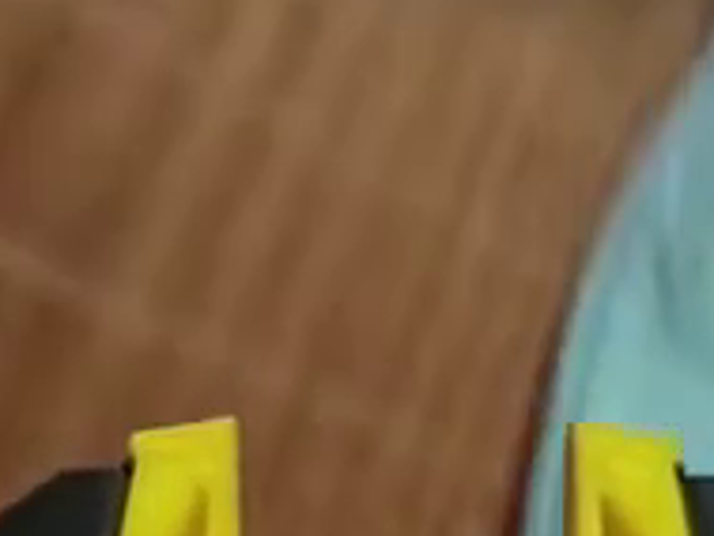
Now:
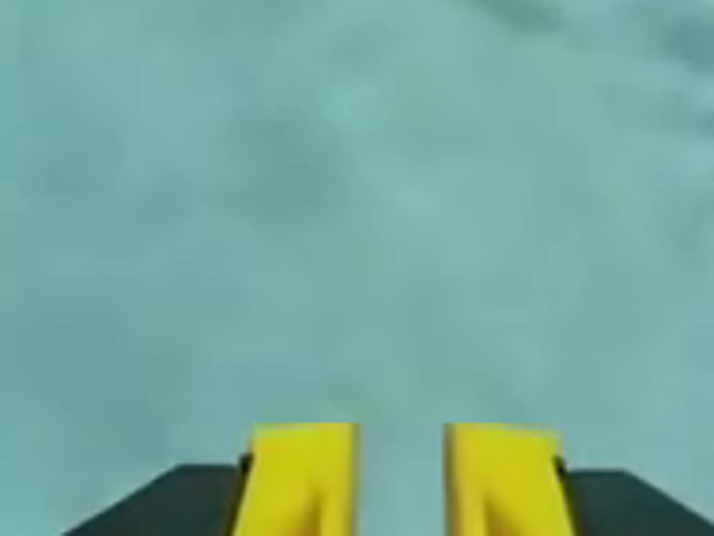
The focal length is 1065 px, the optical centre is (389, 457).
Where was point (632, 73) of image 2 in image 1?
out of view
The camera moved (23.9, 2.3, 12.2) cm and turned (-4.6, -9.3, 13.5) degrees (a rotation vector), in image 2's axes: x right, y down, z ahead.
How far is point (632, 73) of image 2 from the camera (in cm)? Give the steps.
Match in image 1: out of view, so can't triangulate
Depth ≈ 26.9 cm
